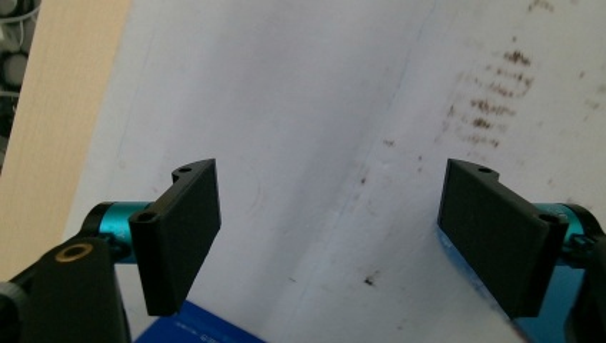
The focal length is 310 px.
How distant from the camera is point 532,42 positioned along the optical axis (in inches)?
7.67

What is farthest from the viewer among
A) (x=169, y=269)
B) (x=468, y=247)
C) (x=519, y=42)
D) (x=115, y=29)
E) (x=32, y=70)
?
(x=32, y=70)

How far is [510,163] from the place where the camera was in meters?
0.206

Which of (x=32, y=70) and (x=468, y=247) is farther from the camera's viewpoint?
(x=32, y=70)

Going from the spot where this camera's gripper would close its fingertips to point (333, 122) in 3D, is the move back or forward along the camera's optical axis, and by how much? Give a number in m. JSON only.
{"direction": "forward", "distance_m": 0.105}

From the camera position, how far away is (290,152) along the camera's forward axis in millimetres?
226

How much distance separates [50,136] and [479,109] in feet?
1.107

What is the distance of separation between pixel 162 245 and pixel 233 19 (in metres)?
0.194

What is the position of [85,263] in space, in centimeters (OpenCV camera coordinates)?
(-4.3, 1.8, 6.1)

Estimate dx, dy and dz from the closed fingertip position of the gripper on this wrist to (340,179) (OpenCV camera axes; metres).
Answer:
(0.018, -0.002, 0.110)

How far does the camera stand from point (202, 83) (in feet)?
0.749

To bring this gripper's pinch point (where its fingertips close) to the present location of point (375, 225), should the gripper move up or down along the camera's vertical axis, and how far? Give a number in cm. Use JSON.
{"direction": "down", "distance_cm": 3.1}

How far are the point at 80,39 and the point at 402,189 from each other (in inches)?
10.82

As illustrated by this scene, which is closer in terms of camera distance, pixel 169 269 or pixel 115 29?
pixel 169 269

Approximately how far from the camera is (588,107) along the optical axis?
0.195 m

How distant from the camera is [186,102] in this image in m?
0.232

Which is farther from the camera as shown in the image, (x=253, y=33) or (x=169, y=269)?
(x=253, y=33)

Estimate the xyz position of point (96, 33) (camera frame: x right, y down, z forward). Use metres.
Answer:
(-0.161, -0.108, 0.240)

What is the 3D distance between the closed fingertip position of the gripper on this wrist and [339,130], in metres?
0.113

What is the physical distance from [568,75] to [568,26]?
0.096 ft

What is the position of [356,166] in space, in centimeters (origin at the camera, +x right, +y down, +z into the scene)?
(3.8, -0.4, 22.1)

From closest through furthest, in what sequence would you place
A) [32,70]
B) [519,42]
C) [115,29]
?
[519,42] < [115,29] < [32,70]

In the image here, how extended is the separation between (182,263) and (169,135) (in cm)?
18.0

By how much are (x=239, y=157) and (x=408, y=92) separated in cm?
12.8

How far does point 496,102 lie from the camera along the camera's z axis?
0.202m

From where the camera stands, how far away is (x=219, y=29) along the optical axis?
0.221 metres

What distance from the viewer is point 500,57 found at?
0.198 metres
